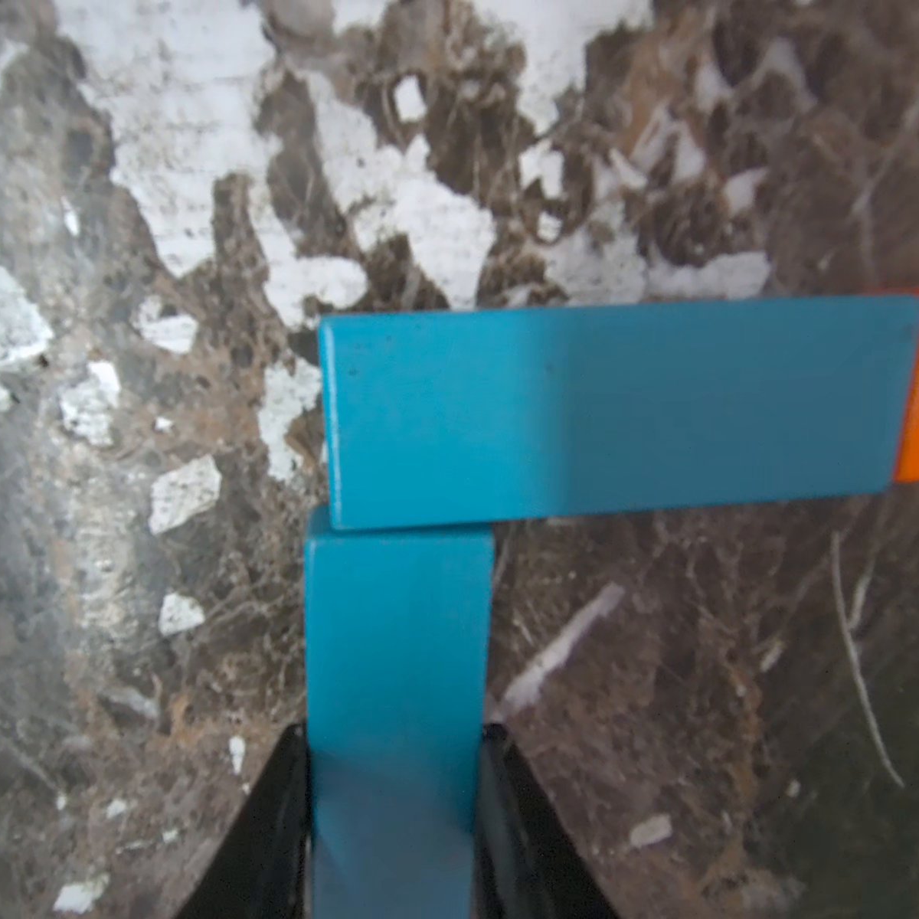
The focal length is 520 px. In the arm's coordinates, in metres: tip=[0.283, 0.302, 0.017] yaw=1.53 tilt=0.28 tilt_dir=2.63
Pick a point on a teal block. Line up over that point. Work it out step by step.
Teal block: at (394, 588)
Spot straight below the gripper: (394, 754)
Offset right in the image ≈ -0.001 m
Offset up in the image ≈ 0.036 m
Image right, in the arm's axes = (cos(yaw), sin(yaw)) = (cos(1.53), sin(1.53)) = (0.041, 0.999)
Image up, in the arm's axes = (-sin(yaw), cos(yaw)) = (-0.999, 0.041)
Move = offset right × image right + offset up × image up = -0.001 × (0.041, 0.999) + 0.036 × (-0.999, 0.041) = (-0.036, 0.000) m
New position = tip + move = (0.283, 0.302) + (-0.036, 0.000) = (0.247, 0.302) m
Distance to move = √((-0.036)² + 0.000²) = 0.036 m
Lined up already (within 0.02 m)? 0.036 ≥ 0.02, so no
